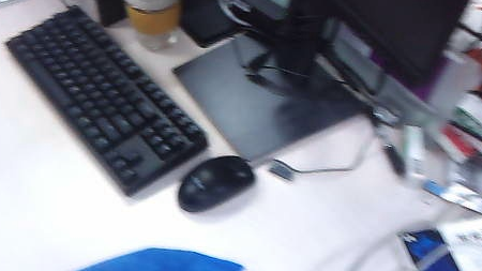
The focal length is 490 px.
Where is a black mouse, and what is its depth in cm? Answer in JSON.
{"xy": [215, 182], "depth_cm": 62.7}
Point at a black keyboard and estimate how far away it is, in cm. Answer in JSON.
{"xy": [107, 98], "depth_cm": 70.6}
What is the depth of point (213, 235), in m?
0.617
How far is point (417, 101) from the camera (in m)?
0.685
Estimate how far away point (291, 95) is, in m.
0.761
